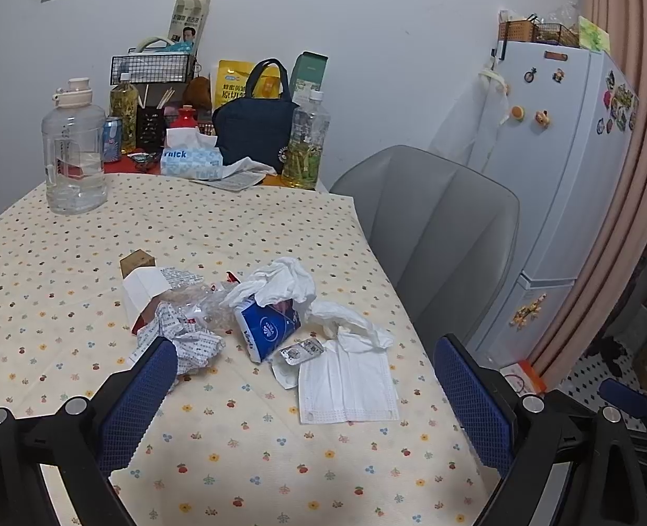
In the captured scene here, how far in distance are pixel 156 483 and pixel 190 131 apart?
0.657 meters

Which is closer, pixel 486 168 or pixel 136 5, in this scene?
pixel 136 5

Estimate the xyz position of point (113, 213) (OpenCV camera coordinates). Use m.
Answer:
(-0.350, -0.080, 0.451)

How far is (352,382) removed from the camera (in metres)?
0.288

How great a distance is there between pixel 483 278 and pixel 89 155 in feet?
2.431

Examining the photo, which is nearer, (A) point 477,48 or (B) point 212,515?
(B) point 212,515

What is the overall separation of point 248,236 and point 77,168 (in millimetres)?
320

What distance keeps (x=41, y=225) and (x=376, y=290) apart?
1.758ft

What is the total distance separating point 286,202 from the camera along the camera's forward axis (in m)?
0.640

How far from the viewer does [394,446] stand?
9.42 inches

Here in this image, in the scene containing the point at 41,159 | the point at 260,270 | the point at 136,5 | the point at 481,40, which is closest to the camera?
the point at 260,270

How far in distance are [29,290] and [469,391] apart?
42.6 cm

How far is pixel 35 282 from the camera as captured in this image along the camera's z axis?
0.272m

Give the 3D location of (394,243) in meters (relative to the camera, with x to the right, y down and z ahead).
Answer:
(0.173, -0.046, 0.767)

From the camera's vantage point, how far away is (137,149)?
79.4cm

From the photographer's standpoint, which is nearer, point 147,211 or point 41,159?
point 147,211

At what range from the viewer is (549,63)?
2.520ft

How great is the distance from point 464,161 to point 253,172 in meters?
0.940

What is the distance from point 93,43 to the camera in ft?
2.289

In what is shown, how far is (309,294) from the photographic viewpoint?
288mm

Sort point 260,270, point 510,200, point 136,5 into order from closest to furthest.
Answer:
point 260,270 → point 510,200 → point 136,5

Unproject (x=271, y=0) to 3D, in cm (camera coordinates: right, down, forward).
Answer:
(-15.7, -87.0, 79.6)

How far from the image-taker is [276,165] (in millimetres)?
773
